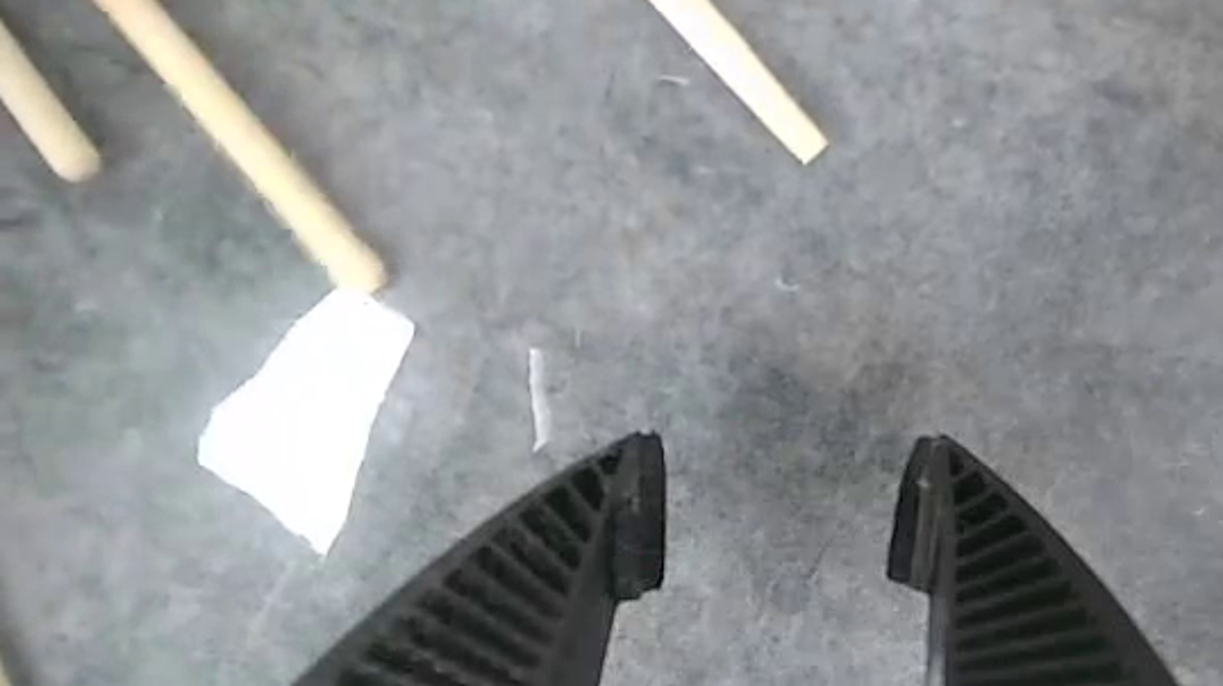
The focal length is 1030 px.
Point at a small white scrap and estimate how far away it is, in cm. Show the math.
Position in the image: (285, 439)
Opposite edges: (259, 500), (373, 301)
Span in the image = √((373 - 259)² + (500 - 301)²) = 229 px
Actual span ≈ 3.5 cm
Depth = focal length · actual span / span in the image = 1030 · 3.5 / 229 = 15.7 cm
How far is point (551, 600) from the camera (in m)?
0.093
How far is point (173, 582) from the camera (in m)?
0.154
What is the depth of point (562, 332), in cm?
14.4
